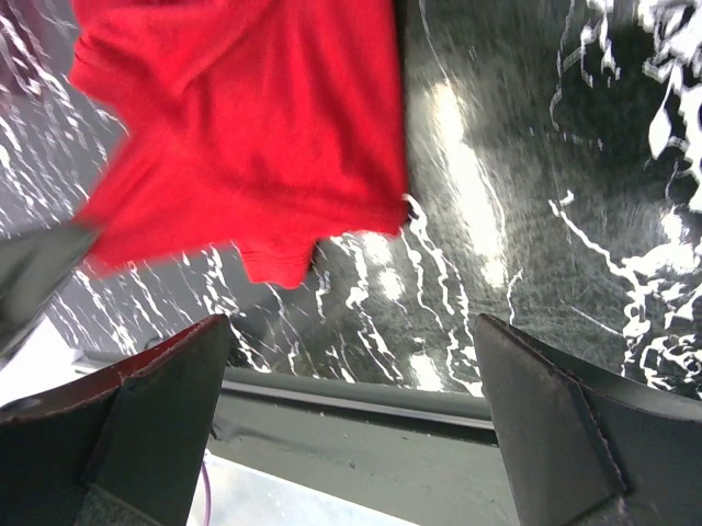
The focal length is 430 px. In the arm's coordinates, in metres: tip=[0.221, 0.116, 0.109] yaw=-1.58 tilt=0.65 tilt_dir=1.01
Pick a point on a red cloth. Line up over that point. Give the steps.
Red cloth: pixel (259, 106)
Where the gripper would land: (456, 221)
Error right in the picture ≈ -0.114 m
Error up in the picture ≈ 0.047 m
Picture right, in the arm's axes = (cos(yaw), sin(yaw)) = (cos(-1.58), sin(-1.58)) = (-0.009, -1.000)
Picture up, in the arm's axes = (-sin(yaw), cos(yaw)) = (1.000, -0.009)
Move = error right * picture right + error up * picture up = -0.114 * (-0.009, -1.000) + 0.047 * (1.000, -0.009) = (0.048, 0.114) m
Goal = tip + move = (0.221, 0.116) + (0.048, 0.114) = (0.269, 0.230) m
Length of the move = sqrt(0.048^2 + 0.114^2) = 0.124 m
Lined up to begin with (within 0.02 m)? 0.124 >= 0.02, so no
